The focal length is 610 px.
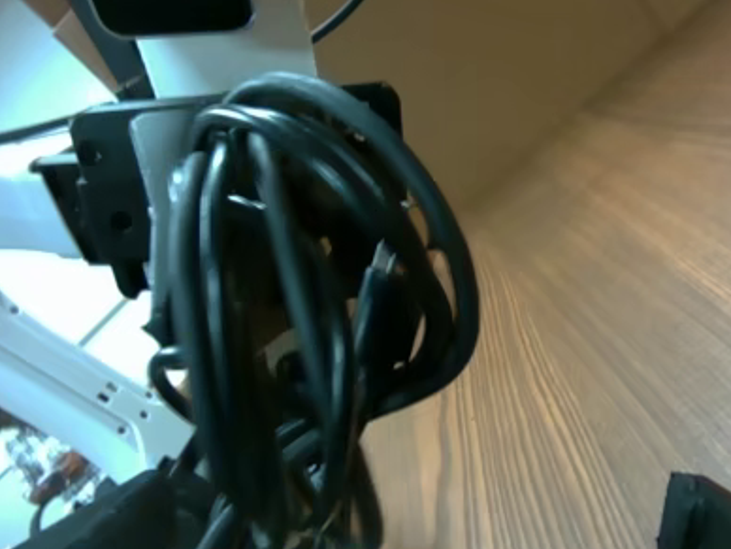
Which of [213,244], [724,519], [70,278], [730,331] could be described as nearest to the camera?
[724,519]

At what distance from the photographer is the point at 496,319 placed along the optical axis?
61.3 cm

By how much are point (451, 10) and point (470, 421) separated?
23.44 inches

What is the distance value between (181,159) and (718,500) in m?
0.141

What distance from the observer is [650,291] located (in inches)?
18.01

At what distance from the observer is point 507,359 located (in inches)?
21.44

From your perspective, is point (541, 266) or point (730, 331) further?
point (541, 266)

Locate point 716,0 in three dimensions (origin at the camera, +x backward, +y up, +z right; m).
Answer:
(-0.793, 0.377, 0.484)

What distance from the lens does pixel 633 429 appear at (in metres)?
0.373

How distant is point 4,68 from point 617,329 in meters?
2.437

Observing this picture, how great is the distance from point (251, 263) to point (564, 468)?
0.357 meters

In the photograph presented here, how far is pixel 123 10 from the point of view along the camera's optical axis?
0.557ft

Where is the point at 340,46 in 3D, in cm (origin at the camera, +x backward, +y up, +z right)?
(-87.5, 32.3, -3.4)

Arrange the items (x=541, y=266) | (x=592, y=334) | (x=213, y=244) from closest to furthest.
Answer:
(x=213, y=244)
(x=592, y=334)
(x=541, y=266)

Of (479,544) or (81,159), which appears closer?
(81,159)

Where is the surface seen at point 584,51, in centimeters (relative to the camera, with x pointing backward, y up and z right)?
(-85.3, 32.1, 31.7)

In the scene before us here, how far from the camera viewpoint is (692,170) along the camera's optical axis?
53.8 centimetres

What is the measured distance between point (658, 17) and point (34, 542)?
96.7 cm

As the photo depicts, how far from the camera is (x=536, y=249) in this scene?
66.0 cm

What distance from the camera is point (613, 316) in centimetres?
47.1

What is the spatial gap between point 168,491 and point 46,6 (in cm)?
100.7

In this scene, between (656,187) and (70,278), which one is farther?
(70,278)

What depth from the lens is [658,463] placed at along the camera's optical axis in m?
0.339
